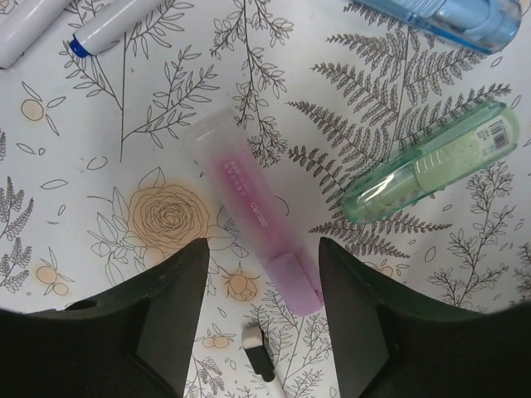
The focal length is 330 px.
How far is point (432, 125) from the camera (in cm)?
15.4
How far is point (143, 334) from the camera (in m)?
0.071
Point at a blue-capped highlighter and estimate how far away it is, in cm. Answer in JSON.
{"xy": [482, 25], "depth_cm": 12.6}
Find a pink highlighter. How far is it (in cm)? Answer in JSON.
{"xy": [218, 145], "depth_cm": 14.6}
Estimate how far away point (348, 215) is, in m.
0.161
